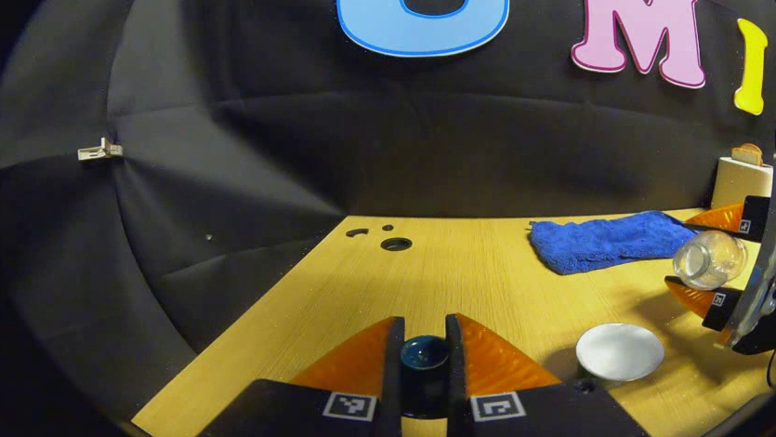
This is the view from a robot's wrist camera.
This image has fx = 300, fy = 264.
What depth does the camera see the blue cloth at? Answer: around 41.4 cm
